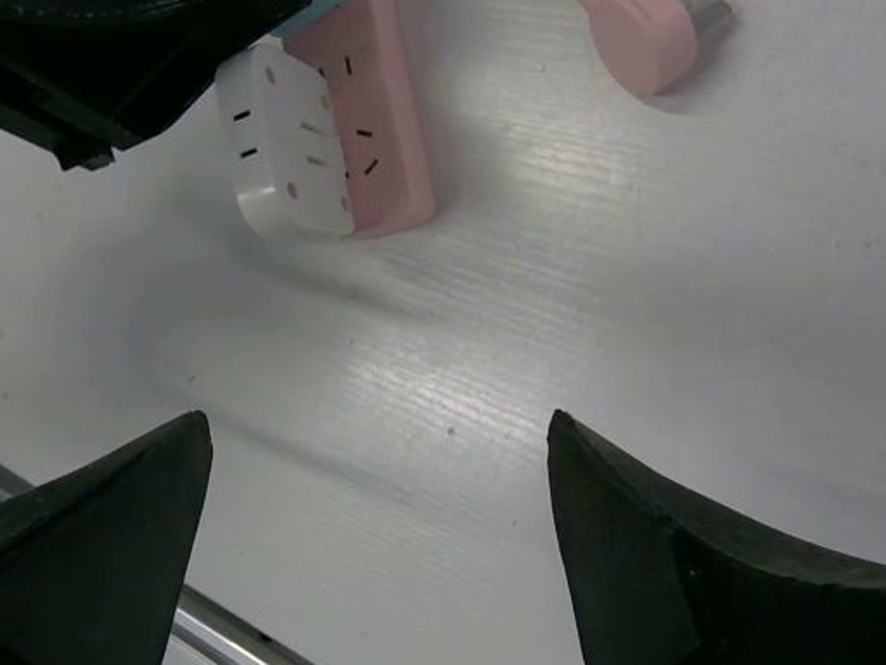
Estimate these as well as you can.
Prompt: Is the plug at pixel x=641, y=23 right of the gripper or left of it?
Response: Right.

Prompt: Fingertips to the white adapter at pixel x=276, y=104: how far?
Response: 0.133 metres.

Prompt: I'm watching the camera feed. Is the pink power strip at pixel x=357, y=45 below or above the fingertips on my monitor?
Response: Above.

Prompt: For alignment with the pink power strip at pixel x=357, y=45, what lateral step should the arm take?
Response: Left by 0.013 metres.

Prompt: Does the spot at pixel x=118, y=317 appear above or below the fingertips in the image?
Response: Above.

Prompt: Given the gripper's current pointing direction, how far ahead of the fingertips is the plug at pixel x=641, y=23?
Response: 0.131 metres.

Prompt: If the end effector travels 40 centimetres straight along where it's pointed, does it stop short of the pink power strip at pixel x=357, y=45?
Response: No.

